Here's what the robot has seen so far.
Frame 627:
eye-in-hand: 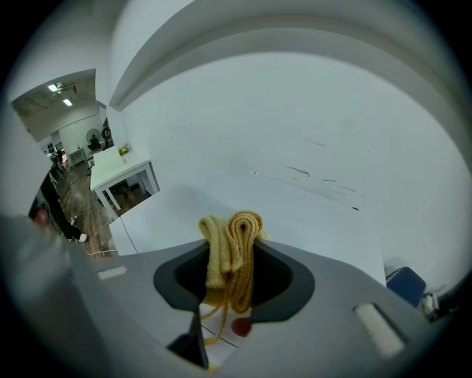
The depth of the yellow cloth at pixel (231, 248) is 8.2cm.
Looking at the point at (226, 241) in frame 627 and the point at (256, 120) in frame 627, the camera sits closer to the point at (226, 241) in frame 627.
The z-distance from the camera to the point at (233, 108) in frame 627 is 34.4cm.
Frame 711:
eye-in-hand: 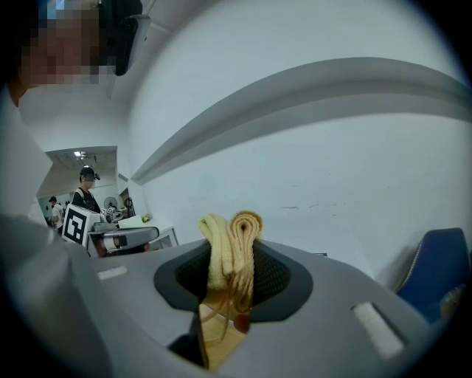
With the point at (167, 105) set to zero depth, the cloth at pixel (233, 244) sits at -53.2cm.
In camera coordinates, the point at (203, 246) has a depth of 8.1cm.
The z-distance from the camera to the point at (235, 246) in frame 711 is 8.4cm.
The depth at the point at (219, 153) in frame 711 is 63.8cm.
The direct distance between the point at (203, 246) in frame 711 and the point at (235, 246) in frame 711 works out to 2.6cm.
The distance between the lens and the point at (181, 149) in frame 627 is 59.2cm.
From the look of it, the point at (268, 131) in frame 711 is 47.4cm from the camera.
